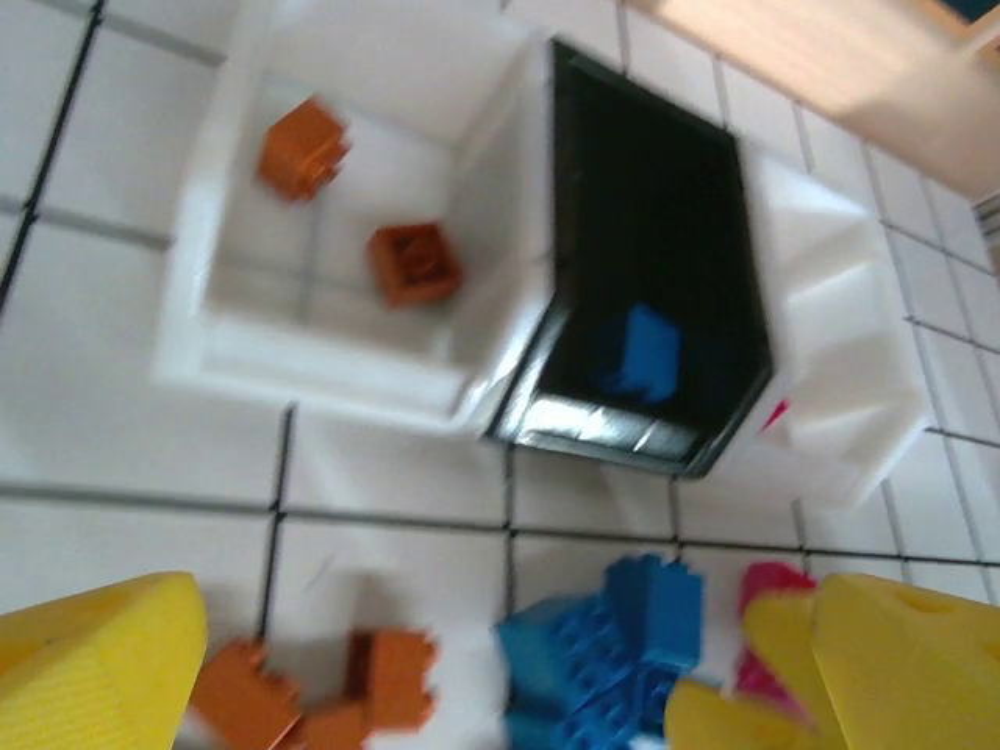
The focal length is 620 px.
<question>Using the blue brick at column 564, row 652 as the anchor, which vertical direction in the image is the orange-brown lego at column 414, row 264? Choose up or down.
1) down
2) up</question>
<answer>2</answer>
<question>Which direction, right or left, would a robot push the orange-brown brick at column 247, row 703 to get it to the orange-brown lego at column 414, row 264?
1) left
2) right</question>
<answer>2</answer>
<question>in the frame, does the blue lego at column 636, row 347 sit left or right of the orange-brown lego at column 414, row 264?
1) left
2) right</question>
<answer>2</answer>
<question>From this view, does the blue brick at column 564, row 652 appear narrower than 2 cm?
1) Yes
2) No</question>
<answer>2</answer>
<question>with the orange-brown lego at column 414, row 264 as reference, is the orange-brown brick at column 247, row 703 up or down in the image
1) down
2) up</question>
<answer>1</answer>
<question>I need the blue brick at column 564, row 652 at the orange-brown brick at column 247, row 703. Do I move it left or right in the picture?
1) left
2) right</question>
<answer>1</answer>
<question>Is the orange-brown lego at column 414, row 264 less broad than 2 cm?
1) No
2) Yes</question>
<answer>1</answer>
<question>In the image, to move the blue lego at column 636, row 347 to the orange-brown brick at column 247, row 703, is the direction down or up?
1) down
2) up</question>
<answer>1</answer>
